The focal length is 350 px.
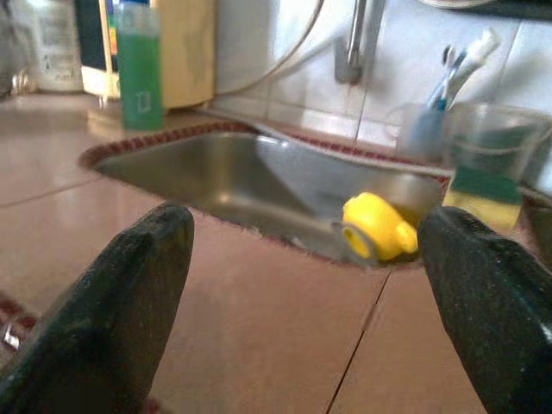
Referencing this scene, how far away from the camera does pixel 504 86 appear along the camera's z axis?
0.499 meters

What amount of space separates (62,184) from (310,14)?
0.484 m

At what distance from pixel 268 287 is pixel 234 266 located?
0.102ft

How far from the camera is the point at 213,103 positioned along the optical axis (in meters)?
0.738

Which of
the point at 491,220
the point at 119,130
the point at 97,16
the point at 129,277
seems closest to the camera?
the point at 129,277

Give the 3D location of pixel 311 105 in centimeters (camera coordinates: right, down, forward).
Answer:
(6.7, -18.0, 64.7)

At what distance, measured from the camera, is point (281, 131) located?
24.66 inches

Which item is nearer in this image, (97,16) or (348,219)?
(348,219)

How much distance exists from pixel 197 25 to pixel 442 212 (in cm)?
63.3

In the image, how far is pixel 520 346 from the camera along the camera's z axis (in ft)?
0.203

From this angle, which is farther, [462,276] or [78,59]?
[78,59]

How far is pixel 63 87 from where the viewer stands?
72.3cm

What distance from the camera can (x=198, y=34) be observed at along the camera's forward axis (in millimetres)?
621

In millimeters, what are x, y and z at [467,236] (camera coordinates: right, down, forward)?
(44, 8, 81)

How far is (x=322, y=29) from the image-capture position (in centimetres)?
59.4

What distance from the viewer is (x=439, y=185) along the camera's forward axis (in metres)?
0.468

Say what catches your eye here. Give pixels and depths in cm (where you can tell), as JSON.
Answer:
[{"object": "toothbrush holder", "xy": [426, 125], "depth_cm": 50.7}, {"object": "clear cup", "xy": [491, 137]}, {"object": "green-and-yellow sponge", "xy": [479, 193], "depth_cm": 35.6}]

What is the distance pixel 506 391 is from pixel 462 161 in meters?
0.436
